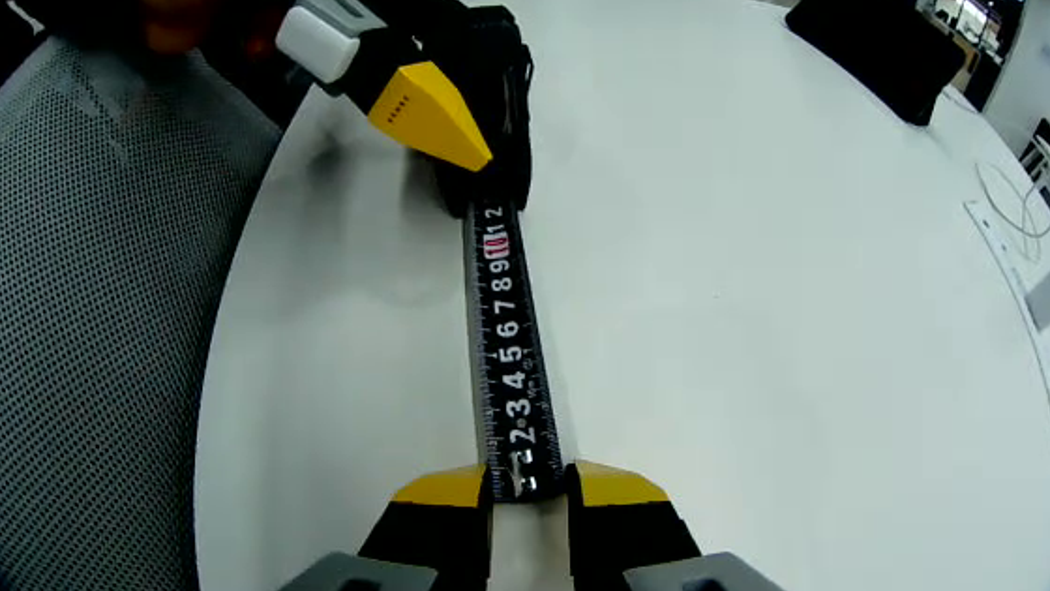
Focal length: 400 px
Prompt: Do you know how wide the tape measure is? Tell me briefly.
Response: I'd put it at 2.3 cm.

